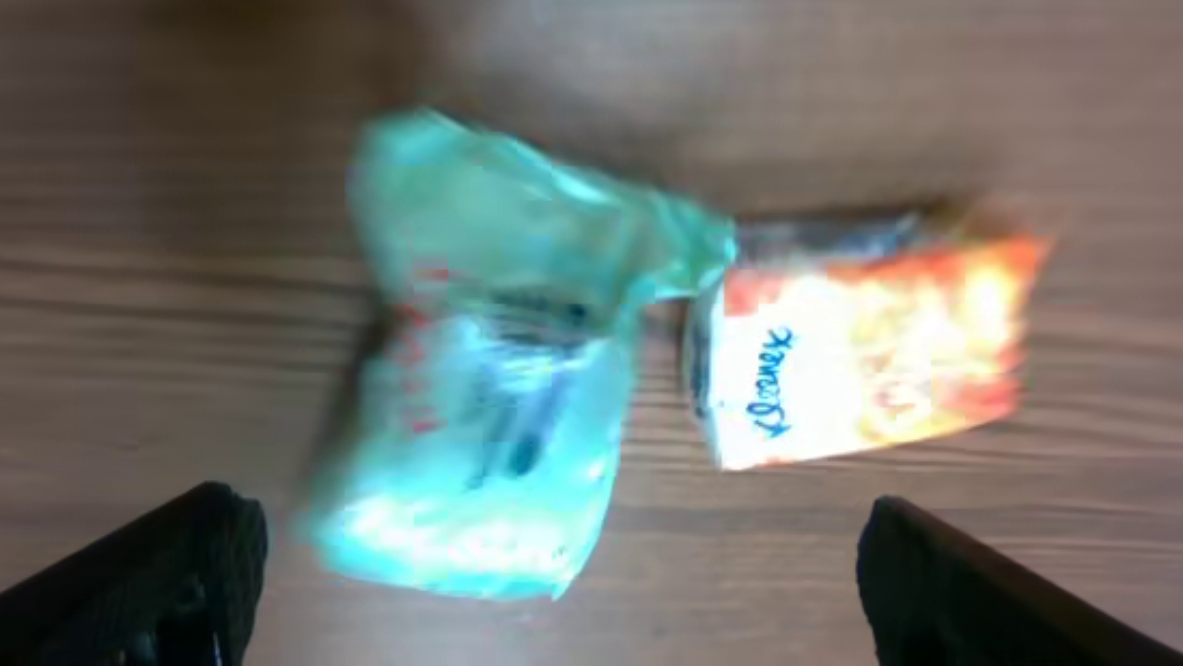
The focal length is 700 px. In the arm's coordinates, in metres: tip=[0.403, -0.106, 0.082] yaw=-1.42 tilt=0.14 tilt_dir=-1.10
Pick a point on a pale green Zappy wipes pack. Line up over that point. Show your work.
Pale green Zappy wipes pack: at (524, 248)
Going straight down, the gripper lands at: (515, 341)
Gap right in the picture: about 0.003 m
Gap up in the picture: about 0.018 m
Picture right, in the arm's axes = (cos(yaw), sin(yaw)) = (cos(-1.42), sin(-1.42)) = (0.150, -0.989)
Picture up, in the arm's axes = (-sin(yaw), cos(yaw)) = (0.989, 0.150)
Move = gap right * picture right + gap up * picture up = 0.003 * (0.150, -0.989) + 0.018 * (0.989, 0.150) = (0.018, 0.000) m
Target = tip + move = (0.403, -0.106) + (0.018, 0.000) = (0.421, -0.106) m
Distance to move = sqrt(0.018^2 + 0.000^2) = 0.018 m
Lined up to begin with (within 0.02 m)? 0.018 < 0.02, so yes
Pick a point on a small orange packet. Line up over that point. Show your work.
Small orange packet: at (856, 328)
Going straight down, the gripper lands at: (515, 341)
Gap right in the picture: about 0.081 m
Gap up in the picture: about -0.007 m
Picture right, in the arm's axes = (cos(yaw), sin(yaw)) = (cos(-1.42), sin(-1.42)) = (0.150, -0.989)
Picture up, in the arm's axes = (-sin(yaw), cos(yaw)) = (0.989, 0.150)
Move = gap right * picture right + gap up * picture up = 0.081 * (0.150, -0.989) + (-0.007) * (0.989, 0.150) = (0.005, -0.081) m
Target = tip + move = (0.403, -0.106) + (0.005, -0.081) = (0.408, -0.187) m
Distance to move = sqrt(0.005^2 + (-0.081)^2) = 0.081 m
Lined up to begin with (within 0.02 m)? 0.081 >= 0.02, so no
